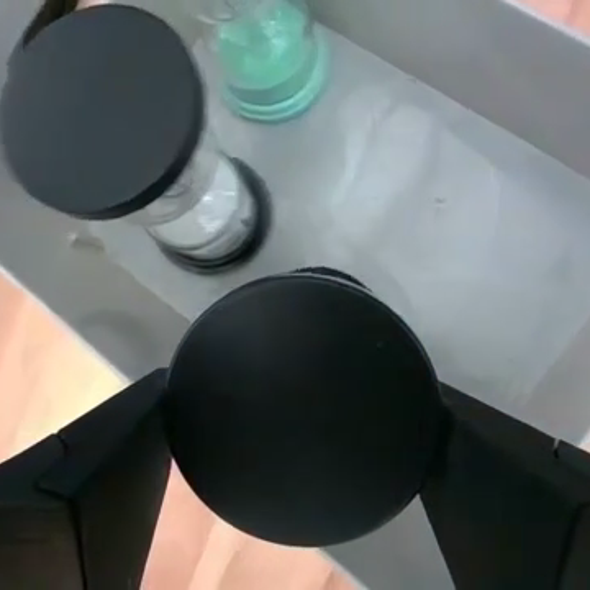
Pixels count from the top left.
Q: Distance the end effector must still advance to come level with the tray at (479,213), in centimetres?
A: 8.8
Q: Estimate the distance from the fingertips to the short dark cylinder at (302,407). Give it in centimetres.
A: 2.1
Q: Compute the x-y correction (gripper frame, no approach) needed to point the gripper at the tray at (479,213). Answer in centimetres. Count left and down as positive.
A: [-7.4, -2.1]
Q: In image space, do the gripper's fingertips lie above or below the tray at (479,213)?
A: below
